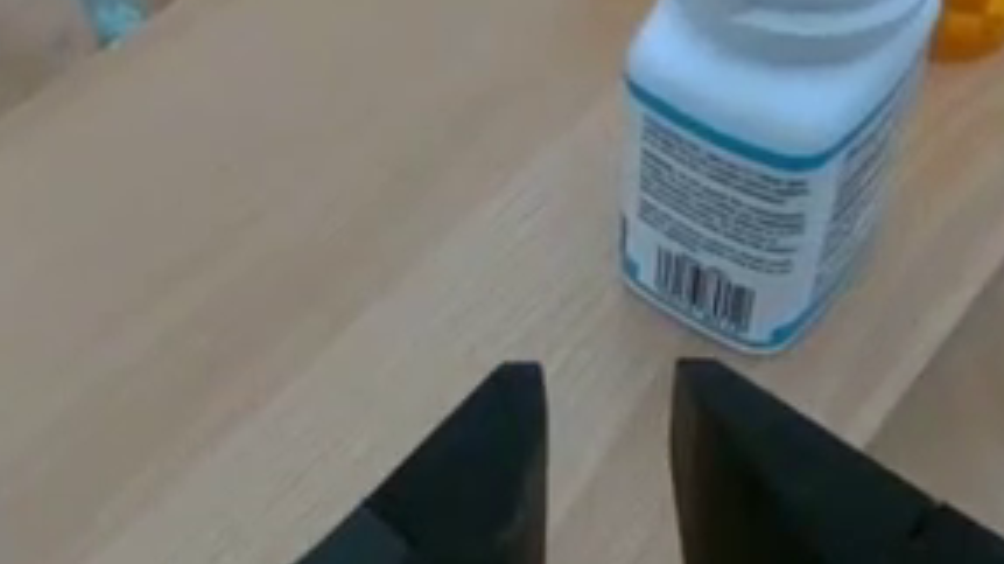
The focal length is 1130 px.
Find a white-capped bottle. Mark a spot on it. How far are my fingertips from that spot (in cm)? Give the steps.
Where the fingertips would meet: at (603, 402), depth ~ 10.9 cm
White-capped bottle: at (788, 26), depth ~ 15.6 cm
Ahead = object depth - fingertip depth = 15.6 - 10.9 = 4.7 cm
Right of the fingertips ~ 3.0 cm
Down from the fingertips ~ -4.4 cm
Straight-line distance = sqrt(ahead**2 + right**2 + down**2) = sqrt(4.7**2 + 3.0**2 + (-4.4)**2) = 7.1 cm
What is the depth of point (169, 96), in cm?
26.3
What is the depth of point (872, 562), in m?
0.065
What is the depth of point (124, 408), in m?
0.210
